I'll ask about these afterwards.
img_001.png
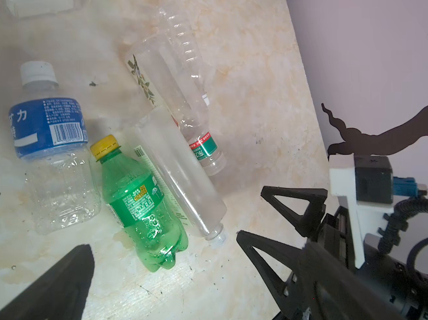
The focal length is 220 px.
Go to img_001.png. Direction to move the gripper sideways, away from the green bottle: right.
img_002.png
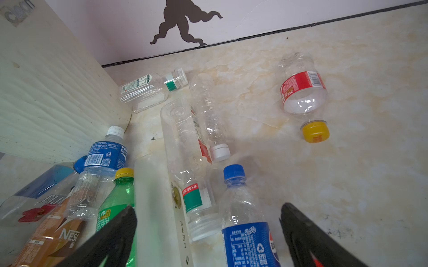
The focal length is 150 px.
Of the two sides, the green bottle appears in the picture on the left.
